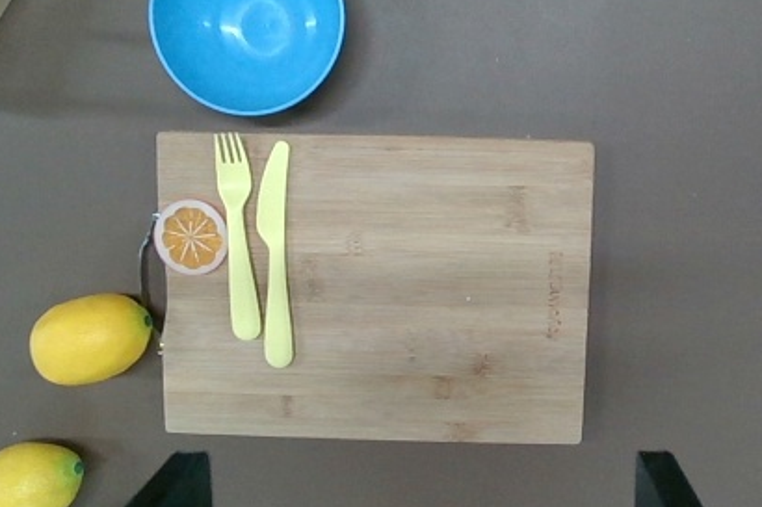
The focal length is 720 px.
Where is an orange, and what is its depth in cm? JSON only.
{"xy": [190, 229], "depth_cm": 54.2}
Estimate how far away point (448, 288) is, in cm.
55.0
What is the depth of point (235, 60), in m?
0.527
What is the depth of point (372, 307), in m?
0.552
